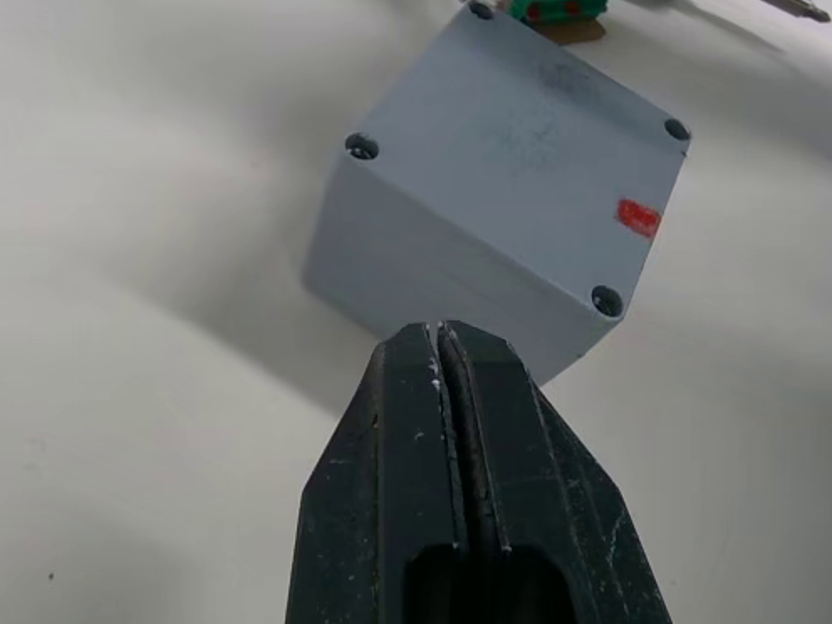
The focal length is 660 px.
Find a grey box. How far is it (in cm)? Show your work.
Location: (499, 192)
Opposite edges: (360, 124), (632, 291)
Span in pixels = sqrt((632 - 360)^2 + (291 - 124)^2) = 319 px
Physical span ≈ 6.9 cm
Depth = focal length * physical span / span in pixels = 660 * 6.9 / 319 = 14.3 cm
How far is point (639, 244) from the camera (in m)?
0.150
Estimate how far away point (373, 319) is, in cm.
17.6
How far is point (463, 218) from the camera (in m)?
0.139
